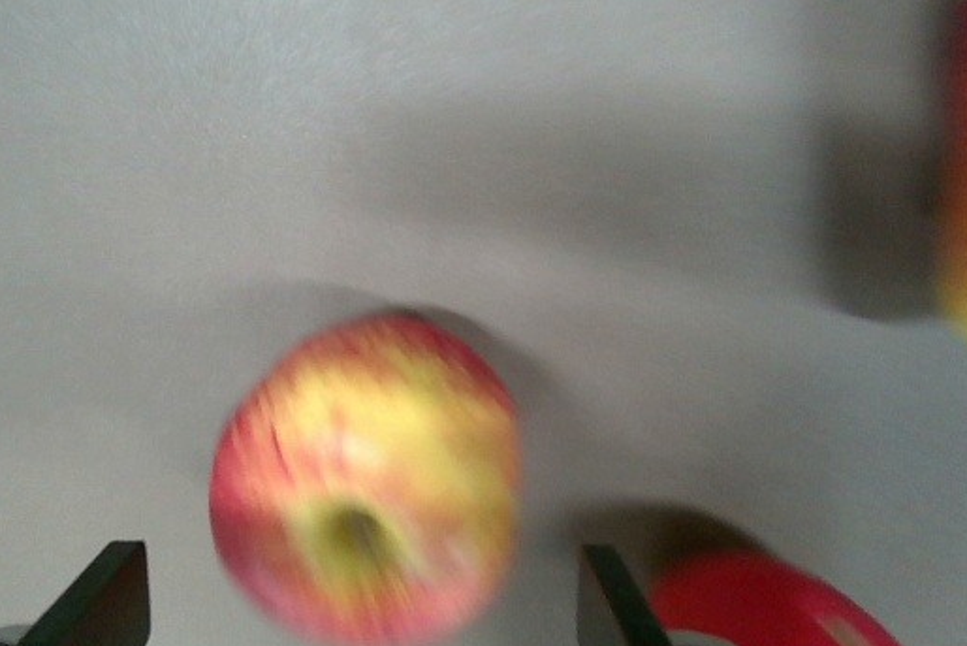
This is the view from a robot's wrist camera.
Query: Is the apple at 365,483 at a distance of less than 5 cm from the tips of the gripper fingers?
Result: Yep.
